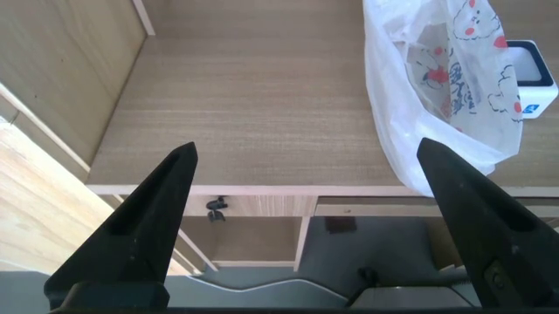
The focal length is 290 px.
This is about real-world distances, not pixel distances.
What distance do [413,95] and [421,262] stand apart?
0.902 m

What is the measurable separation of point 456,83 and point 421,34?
14.9 centimetres

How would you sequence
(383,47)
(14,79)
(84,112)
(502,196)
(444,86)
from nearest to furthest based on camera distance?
1. (502,196)
2. (14,79)
3. (383,47)
4. (84,112)
5. (444,86)

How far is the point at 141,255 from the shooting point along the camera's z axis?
0.264 ft

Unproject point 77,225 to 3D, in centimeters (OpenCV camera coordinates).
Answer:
(-38.0, 11.5, 54.6)

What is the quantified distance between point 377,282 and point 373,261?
0.069 metres

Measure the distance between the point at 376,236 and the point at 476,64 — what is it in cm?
79.8

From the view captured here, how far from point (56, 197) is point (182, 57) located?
0.305 metres

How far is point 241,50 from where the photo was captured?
0.535 metres

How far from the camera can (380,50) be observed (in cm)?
36.9

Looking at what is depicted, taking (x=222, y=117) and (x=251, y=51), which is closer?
(x=222, y=117)

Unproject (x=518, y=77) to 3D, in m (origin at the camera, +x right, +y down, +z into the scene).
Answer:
(0.346, -0.127, 0.419)

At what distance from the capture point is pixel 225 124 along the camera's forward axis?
0.439m

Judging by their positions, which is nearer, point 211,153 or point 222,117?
point 211,153

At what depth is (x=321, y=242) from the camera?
106.2 cm

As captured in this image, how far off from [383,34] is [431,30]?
20.2cm

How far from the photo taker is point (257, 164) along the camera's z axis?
0.401 m

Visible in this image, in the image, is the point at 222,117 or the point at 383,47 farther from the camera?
the point at 222,117

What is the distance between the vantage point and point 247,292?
0.968 metres

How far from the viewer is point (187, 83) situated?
487mm

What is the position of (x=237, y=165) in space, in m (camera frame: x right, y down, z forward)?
(-0.057, 0.001, 0.400)

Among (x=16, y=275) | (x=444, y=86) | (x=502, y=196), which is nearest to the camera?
(x=502, y=196)

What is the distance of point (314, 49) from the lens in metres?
0.540
